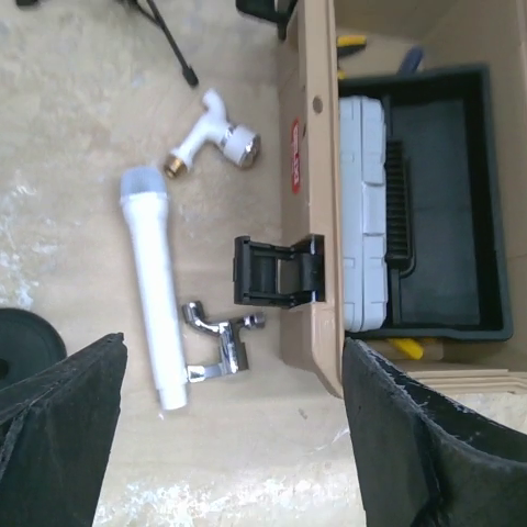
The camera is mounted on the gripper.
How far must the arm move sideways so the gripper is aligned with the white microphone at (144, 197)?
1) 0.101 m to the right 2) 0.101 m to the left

2) 0.101 m to the left

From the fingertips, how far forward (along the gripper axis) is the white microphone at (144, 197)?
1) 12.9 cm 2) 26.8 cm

2) 26.8 cm

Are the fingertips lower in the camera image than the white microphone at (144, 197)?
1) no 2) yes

2) yes

